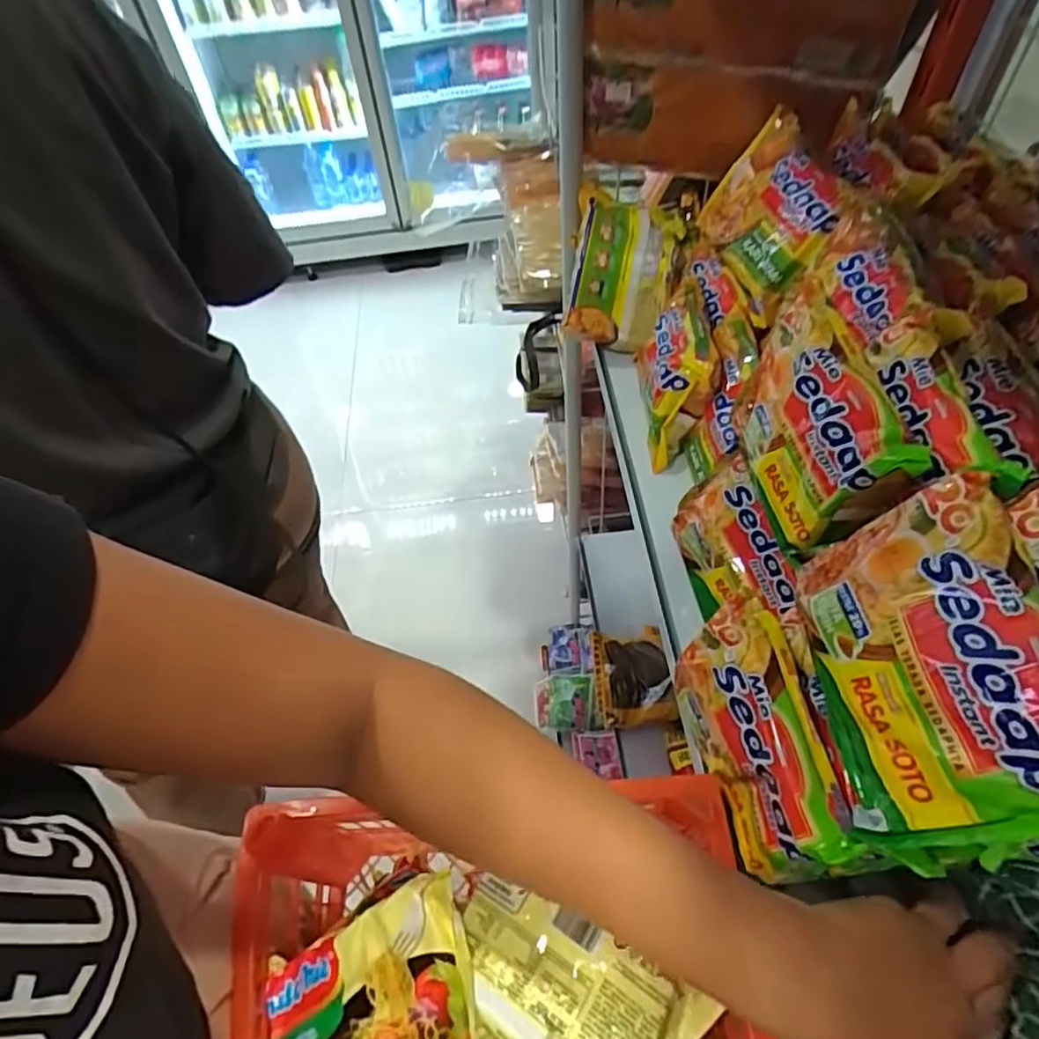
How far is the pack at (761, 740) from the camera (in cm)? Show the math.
Edge pixels: (723, 603), (839, 874)
Real size ≈ 15.8 cm
Size in pixels = √((839 − 723)² + (874 − 603)²) = 295 px
Focal length ≈ 640 px
Distance from the camera = focal length × real size / size in pixels = 640 × 15.8 / 295 = 34.3 cm
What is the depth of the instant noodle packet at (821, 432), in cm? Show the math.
Edge pixels: (779, 310), (904, 496)
Real size ≈ 13.0 cm
Size in pixels = √((904 − 779)² + (496 − 310)²) = 224 px
Distance from the camera = focal length × real size / size in pixels = 640 × 13.0 / 224 = 37.1 cm
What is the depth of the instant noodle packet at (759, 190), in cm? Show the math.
Edge pixels: (795, 116), (703, 236)
Real size ≈ 12.3 cm
Size in pixels = √((795 − 703)² + (236 − 116)²) = 151 px
Distance from the camera = focal length × real size / size in pixels = 640 × 12.3 / 151 = 52.1 cm
